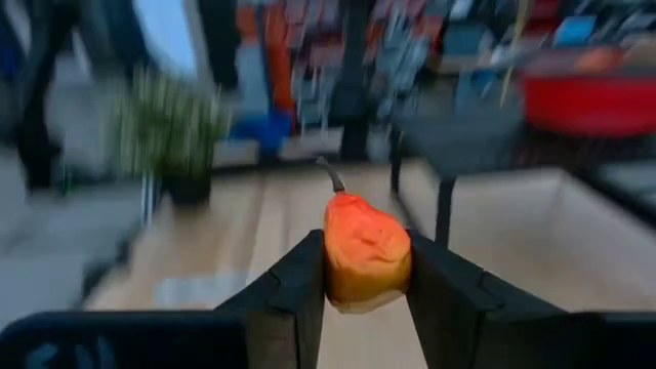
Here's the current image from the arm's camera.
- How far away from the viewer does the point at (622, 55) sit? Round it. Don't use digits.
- Forty centimetres.
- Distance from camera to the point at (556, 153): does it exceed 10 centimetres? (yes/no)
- Yes.
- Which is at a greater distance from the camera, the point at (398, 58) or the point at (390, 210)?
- The point at (398, 58).
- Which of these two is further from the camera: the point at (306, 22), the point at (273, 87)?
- The point at (273, 87).
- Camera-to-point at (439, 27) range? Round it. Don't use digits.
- Two hundred five centimetres.
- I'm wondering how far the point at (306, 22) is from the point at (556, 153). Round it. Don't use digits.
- Two hundred sixteen centimetres.
